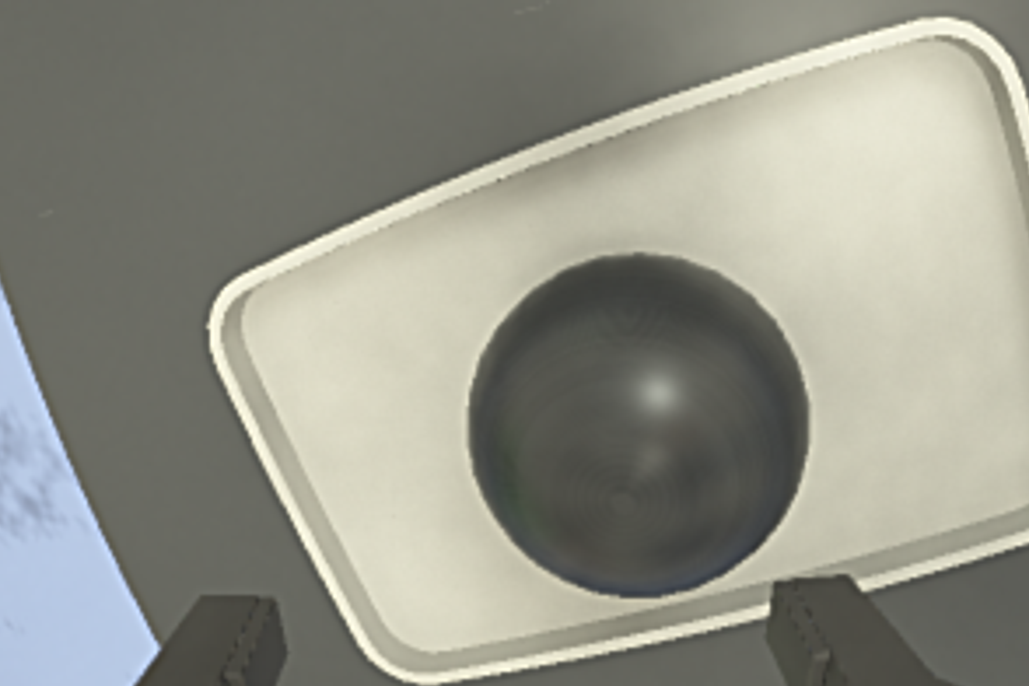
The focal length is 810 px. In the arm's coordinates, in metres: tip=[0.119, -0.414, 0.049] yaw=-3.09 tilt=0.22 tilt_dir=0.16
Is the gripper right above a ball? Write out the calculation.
Ball: pixel (638, 425)
Going straight down, the gripper lands at: (563, 515)
Error right in the picture ≈ 0.012 m
Error up in the picture ≈ 0.016 m
Picture right, in the arm's axes = (cos(yaw), sin(yaw)) = (cos(-3.09), sin(-3.09)) = (-0.999, -0.052)
Picture up, in the arm's axes = (-sin(yaw), cos(yaw)) = (0.052, -0.999)
Move = error right × picture right + error up × picture up = 0.012 × (-0.999, -0.052) + 0.016 × (0.052, -0.999) = (-0.011, -0.017) m
Target = tip + move = (0.119, -0.414) + (-0.011, -0.017) = (0.108, -0.431) m
Distance to move = √((-0.011)² + (-0.017)²) = 0.02025 m
Lined up (within 0.02 m)? 0.02025 ≥ 0.02, so no
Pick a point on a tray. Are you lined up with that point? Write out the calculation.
Tray: pixel (754, 187)
Going straight down, the gripper lands at: (563, 515)
Error right in the picture ≈ 0.032 m
Error up in the picture ≈ 0.047 m
Picture right, in the arm's axes = (cos(yaw), sin(yaw)) = (cos(-3.09), sin(-3.09)) = (-0.999, -0.052)
Picture up, in the arm's axes = (-sin(yaw), cos(yaw)) = (0.052, -0.999)
Move = error right × picture right + error up × picture up = 0.032 × (-0.999, -0.052) + 0.047 × (0.052, -0.999) = (-0.030, -0.049) m
Target = tip + move = (0.119, -0.414) + (-0.030, -0.049) = (0.089, -0.463) m
Distance to move = √((-0.030)² + (-0.049)²) = 0.057 m
Lined up (within 0.02 m)? 0.057 ≥ 0.02, so no
